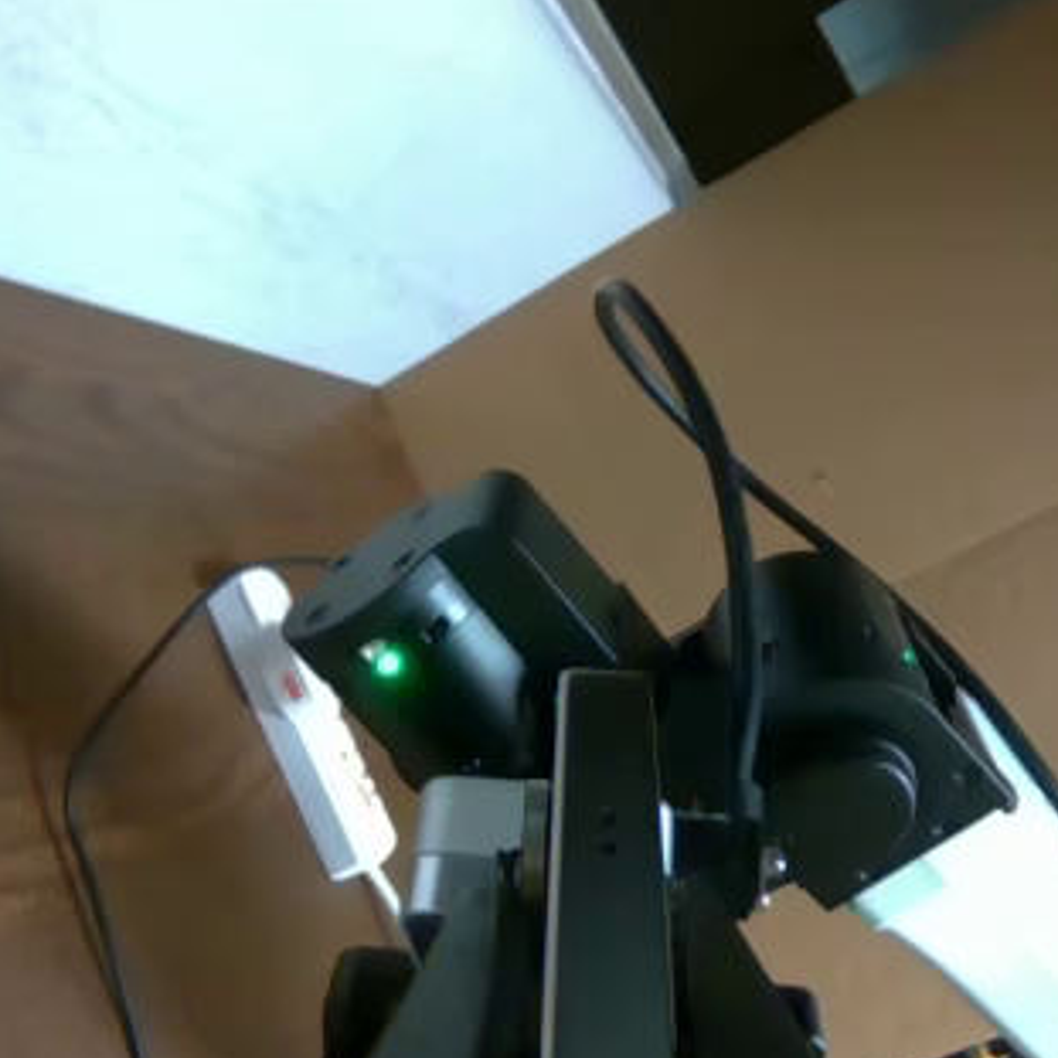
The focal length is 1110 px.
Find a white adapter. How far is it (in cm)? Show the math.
Location: (287, 695)
Endpoints: (239, 583), (371, 874)
Apparent span = √((371 - 239)² + (874 - 583)²) = 320 px
True span ≈ 20.5 cm
Depth = focal length × true span / apparent span = 1110 × 20.5 / 320 = 71.1 cm
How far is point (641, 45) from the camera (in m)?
0.903
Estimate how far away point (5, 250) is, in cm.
64.8
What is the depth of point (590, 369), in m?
1.078
